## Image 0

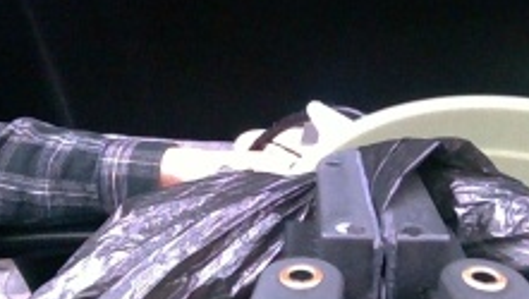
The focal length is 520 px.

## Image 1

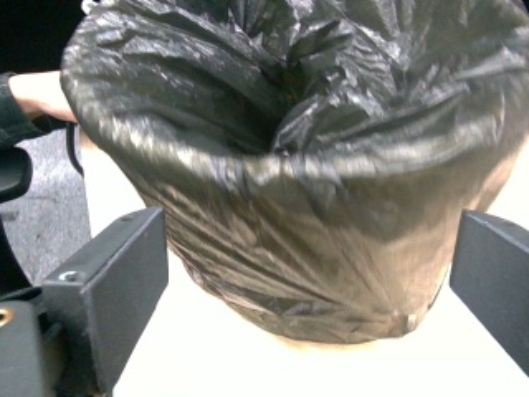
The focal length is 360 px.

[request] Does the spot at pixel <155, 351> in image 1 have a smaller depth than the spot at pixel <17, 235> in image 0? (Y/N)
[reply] Y
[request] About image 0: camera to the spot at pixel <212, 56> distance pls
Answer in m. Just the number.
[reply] 1.207
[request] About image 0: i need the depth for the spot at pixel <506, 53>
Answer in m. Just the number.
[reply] 1.137
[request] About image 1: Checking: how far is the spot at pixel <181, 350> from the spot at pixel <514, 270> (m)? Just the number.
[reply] 0.248
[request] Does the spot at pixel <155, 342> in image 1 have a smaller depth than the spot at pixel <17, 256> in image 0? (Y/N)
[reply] Y
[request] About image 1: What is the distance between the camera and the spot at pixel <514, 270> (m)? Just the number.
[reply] 0.074
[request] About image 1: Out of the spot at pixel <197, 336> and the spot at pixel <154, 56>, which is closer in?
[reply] spot at pixel <154, 56>
